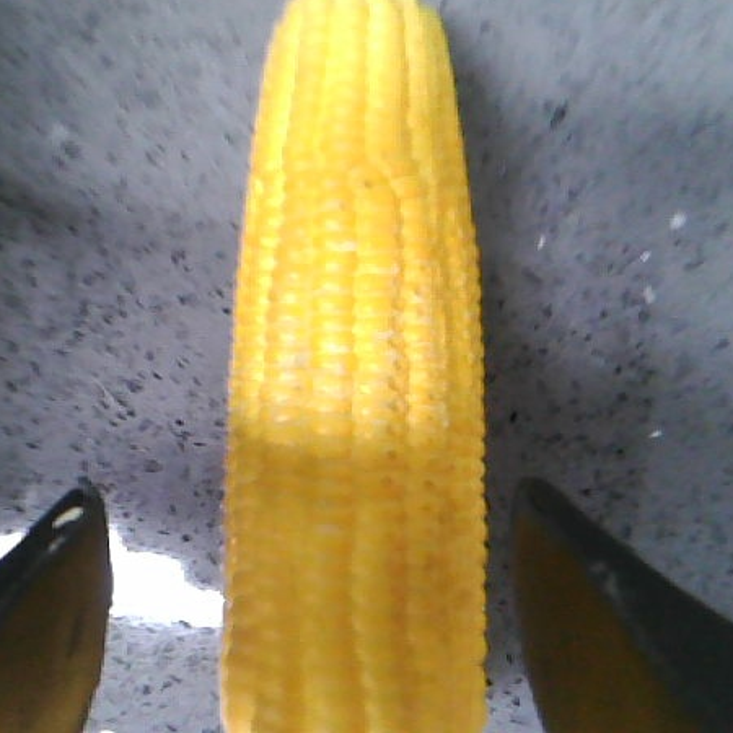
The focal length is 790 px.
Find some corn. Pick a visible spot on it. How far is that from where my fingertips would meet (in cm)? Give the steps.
Where the fingertips would meet: at (310, 541), depth ≈ 11.7 cm
Corn: at (355, 497), depth ≈ 13.5 cm
Forward = object depth - fingertip depth = 13.5 - 11.7 = 1.8 cm
Right of the fingertips ≈ 0.8 cm
Down from the fingertips ≈ -0.3 cm
Distance = sqrt(forward^2 + right^2 + down^2) = sqrt(1.8^2 + 0.8^2 + (-0.3)^2) = 2.0 cm
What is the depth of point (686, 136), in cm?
19.0
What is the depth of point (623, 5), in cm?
19.5
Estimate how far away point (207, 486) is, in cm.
18.4
